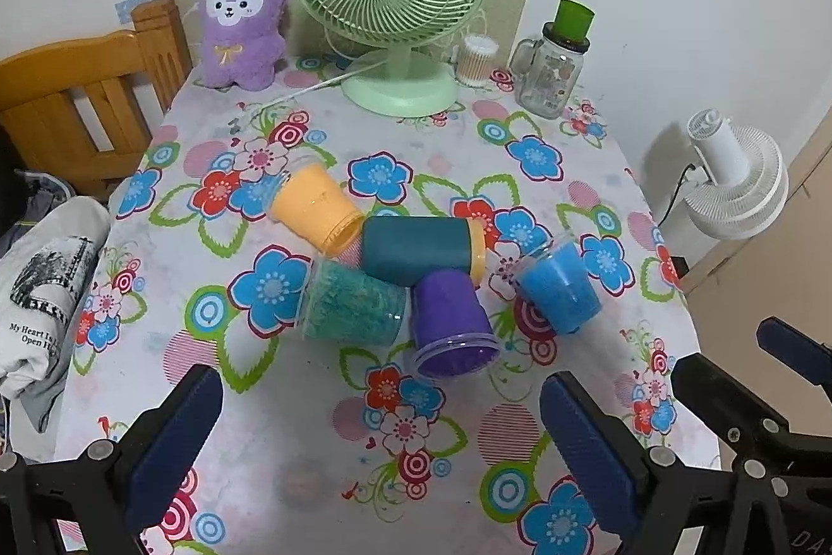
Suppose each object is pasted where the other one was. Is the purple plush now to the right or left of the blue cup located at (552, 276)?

right

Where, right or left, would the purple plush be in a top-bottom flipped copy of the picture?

left

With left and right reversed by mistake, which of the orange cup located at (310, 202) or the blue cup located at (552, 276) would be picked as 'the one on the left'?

the blue cup

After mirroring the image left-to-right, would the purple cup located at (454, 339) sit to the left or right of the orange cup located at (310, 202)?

left

